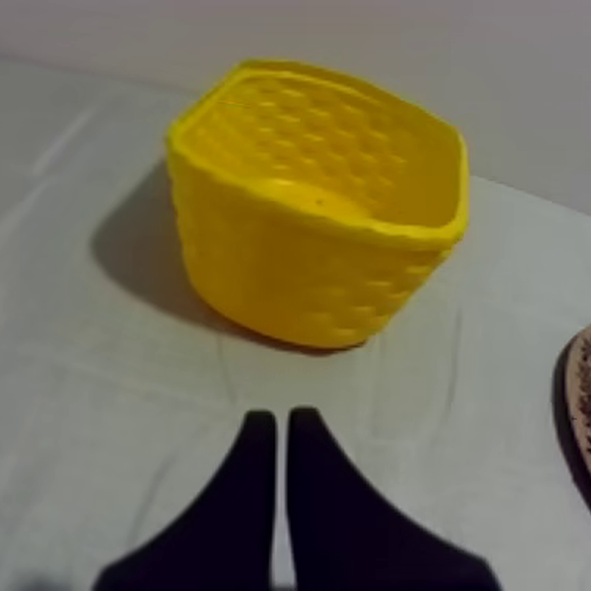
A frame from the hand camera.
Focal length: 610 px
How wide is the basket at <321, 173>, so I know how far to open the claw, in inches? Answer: About 6.8 in.
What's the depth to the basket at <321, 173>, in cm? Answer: 54.1 cm.
